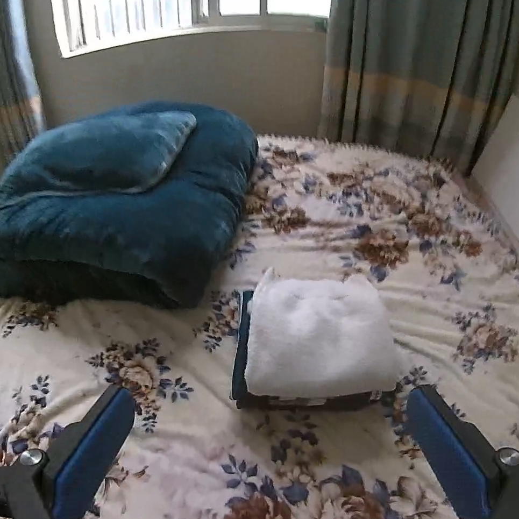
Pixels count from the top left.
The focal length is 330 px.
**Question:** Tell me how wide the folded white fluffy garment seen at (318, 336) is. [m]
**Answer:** 0.305 metres

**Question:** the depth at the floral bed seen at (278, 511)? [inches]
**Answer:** 22.3 inches

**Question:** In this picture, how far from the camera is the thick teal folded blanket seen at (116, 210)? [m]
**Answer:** 0.807 metres

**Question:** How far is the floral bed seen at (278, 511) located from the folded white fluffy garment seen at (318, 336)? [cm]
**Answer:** 38.3 centimetres

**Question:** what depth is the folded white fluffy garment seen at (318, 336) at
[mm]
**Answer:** 654 millimetres

